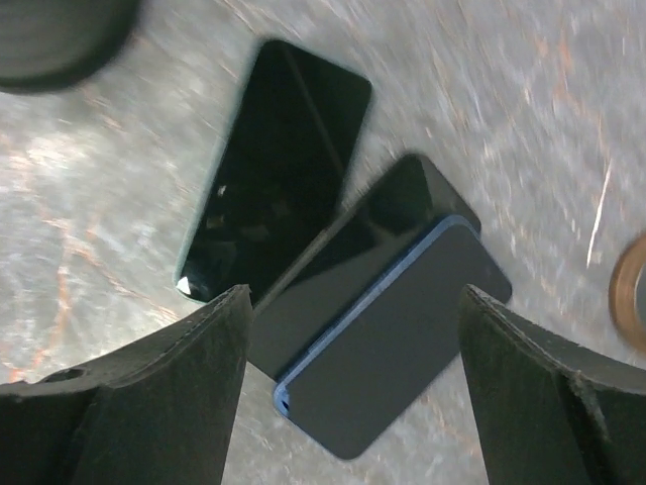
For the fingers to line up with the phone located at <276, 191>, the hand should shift 1.7 inches left.
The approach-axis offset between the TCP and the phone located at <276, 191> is 3.5 inches.
